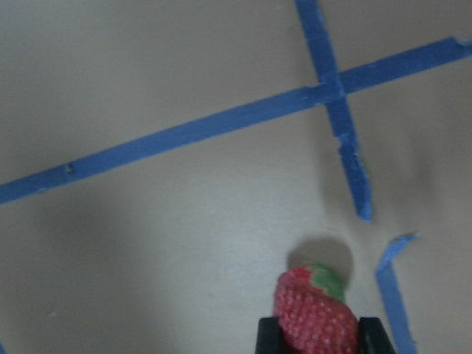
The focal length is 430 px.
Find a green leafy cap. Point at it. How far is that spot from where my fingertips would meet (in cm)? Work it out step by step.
Where the fingertips would meet: pixel (320, 344), depth ≈ 16.0 cm
Green leafy cap: pixel (328, 282), depth ≈ 19.6 cm
Ahead = object depth - fingertip depth = 19.6 - 16.0 = 3.6 cm
Right of the fingertips ≈ 0.6 cm
Down from the fingertips ≈ -1.6 cm
Straight-line distance = √(ahead² + right² + down²) = √(3.6² + 0.6² + (-1.6)²) = 4.0 cm
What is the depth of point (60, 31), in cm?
19.7
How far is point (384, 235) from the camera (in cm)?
20.4
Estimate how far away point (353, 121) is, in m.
0.19
